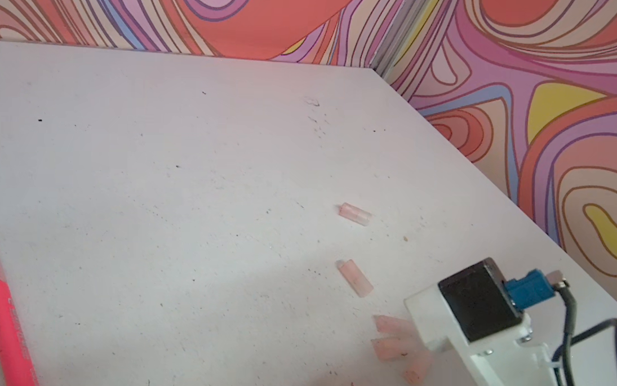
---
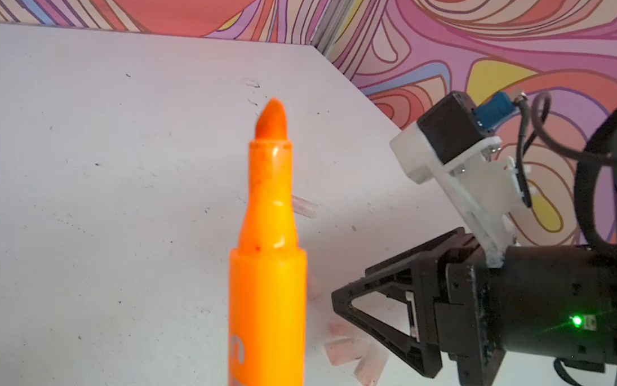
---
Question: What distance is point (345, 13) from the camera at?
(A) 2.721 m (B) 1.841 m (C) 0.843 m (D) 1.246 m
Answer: (C)

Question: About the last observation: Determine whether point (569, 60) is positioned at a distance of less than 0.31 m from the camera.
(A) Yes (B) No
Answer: (B)

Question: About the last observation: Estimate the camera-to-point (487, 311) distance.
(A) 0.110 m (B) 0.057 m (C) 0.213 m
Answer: (C)

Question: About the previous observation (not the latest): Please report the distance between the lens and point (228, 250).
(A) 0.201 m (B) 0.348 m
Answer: (B)

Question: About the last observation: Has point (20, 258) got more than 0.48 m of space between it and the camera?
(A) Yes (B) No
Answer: (B)

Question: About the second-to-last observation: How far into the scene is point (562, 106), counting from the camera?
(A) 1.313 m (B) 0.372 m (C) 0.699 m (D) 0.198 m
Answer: (C)

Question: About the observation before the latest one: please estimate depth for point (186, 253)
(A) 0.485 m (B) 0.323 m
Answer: (B)

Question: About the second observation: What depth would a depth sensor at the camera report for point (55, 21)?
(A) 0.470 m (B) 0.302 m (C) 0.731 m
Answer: (A)

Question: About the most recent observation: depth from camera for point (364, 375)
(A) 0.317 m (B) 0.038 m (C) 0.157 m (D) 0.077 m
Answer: (A)

